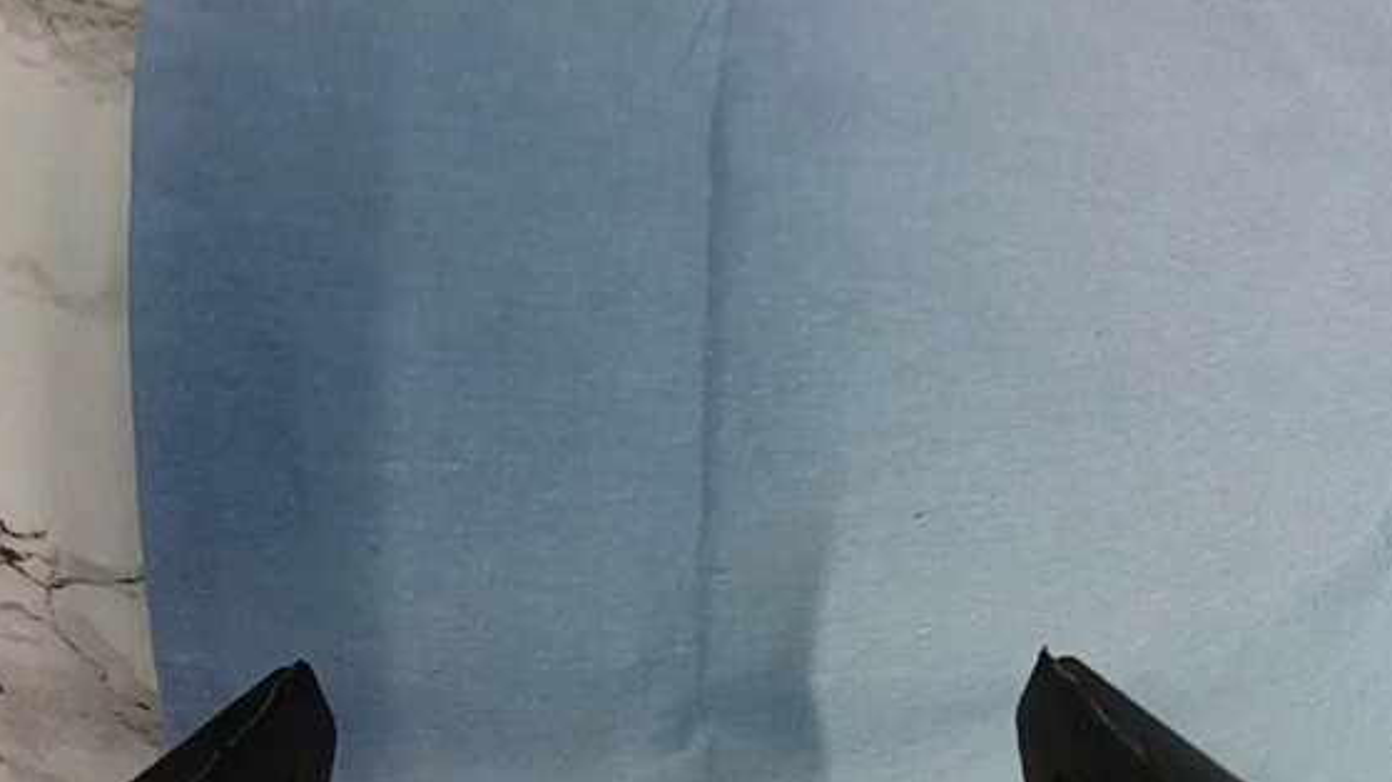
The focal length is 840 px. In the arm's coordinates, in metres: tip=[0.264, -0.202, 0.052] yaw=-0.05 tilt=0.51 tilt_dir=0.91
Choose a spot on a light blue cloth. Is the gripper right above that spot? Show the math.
Light blue cloth: pixel (788, 195)
Going straight down, the gripper lands at: (602, 611)
Error right in the picture ≈ 0.033 m
Error up in the picture ≈ 0.068 m
Picture right, in the arm's axes = (cos(yaw), sin(yaw)) = (cos(-0.05), sin(-0.05)) = (0.999, -0.050)
Picture up, in the arm's axes = (-sin(yaw), cos(yaw)) = (0.050, 0.999)
Move = error right × picture right + error up × picture up = 0.033 × (0.999, -0.050) + 0.068 × (0.050, 0.999) = (0.036, 0.066) m
Goal = tip + move = (0.264, -0.202) + (0.036, 0.066) = (0.300, -0.136) m
Length of the move = √(0.036² + 0.066²) = 0.075 m
Lined up (within 0.02 m)? 0.075 ≥ 0.02, so no
